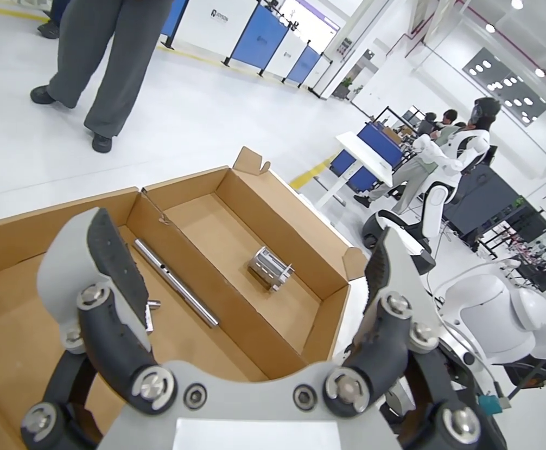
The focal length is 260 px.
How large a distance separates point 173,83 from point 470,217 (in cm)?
532.0

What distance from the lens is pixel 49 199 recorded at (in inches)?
37.87

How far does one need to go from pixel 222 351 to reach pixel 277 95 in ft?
16.549

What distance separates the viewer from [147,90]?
202.8 centimetres

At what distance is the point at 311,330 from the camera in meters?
0.427

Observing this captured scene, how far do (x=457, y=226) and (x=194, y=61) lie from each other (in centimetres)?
530.0

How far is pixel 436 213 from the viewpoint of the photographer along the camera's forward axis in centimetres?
238.4

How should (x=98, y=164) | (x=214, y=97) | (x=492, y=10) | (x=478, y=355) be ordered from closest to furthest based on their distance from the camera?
(x=478, y=355)
(x=98, y=164)
(x=214, y=97)
(x=492, y=10)

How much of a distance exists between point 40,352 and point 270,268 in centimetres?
29.2

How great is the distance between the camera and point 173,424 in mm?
54

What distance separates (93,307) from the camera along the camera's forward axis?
0.068 meters

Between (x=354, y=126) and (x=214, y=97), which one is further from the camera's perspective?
(x=354, y=126)

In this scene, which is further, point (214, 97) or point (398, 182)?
point (398, 182)

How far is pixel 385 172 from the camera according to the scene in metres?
2.213

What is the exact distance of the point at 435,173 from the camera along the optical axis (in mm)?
2287

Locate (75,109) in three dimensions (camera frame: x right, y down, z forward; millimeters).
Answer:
(-1163, -680, 1374)

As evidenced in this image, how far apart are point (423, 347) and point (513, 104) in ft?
25.876

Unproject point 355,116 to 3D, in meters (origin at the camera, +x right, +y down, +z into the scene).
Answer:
(1.978, -2.588, 6.274)

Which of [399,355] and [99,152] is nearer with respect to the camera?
[399,355]

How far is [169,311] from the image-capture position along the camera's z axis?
0.303m

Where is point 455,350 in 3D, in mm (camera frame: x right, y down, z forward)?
(217, 149, 320)

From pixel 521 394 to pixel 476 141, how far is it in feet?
8.133

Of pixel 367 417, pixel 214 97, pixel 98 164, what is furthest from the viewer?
pixel 214 97
